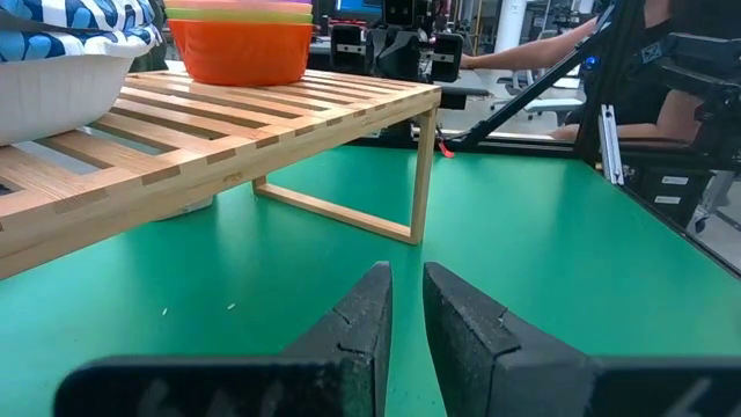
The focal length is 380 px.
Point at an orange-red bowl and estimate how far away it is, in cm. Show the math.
Pixel: (240, 53)
Endpoints: (180, 52), (307, 56)
Size in the image = sqrt((307 - 180)^2 + (56 - 52)^2) = 127 px
True size: about 10.0 cm
Distance = focal length * true size / size in the image = 380 * 10.0 / 127 = 29.9 cm
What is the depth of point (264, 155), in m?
0.183
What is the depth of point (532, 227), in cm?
47.1
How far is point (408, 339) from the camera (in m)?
0.299
